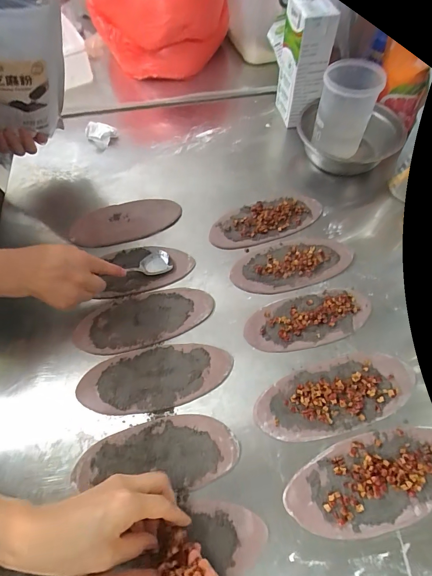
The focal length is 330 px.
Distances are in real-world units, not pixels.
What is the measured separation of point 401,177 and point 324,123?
16.6 centimetres

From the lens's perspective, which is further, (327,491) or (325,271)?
(325,271)

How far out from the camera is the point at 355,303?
48.3 cm

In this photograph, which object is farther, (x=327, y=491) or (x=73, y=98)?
(x=73, y=98)

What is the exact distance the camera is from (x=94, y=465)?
392mm

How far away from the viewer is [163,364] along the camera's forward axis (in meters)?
0.45

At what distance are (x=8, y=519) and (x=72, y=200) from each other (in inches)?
20.86

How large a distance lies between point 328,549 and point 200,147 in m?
0.66

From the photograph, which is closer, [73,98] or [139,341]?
[139,341]

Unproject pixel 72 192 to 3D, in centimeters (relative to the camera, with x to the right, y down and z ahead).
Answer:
(-27.8, -18.4, 64.3)

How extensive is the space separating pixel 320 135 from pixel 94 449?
24.83 inches

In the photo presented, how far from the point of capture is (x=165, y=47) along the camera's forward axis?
73.5 cm

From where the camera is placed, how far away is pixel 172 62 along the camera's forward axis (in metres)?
0.78

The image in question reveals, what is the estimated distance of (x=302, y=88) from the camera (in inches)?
24.49

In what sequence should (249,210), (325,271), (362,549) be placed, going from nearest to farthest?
1. (362,549)
2. (325,271)
3. (249,210)

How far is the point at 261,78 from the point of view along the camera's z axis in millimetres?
821

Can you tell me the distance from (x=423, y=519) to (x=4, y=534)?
1.340 ft

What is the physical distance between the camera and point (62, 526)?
28.3cm

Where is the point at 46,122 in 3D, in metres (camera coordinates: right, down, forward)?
(-0.278, -0.271, 0.545)

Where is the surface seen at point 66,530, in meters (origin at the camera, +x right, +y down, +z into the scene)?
(-0.126, 0.205, 0.281)

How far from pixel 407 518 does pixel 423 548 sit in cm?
2.8

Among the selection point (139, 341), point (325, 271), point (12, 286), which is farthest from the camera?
point (325, 271)

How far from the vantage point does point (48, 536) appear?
0.908ft
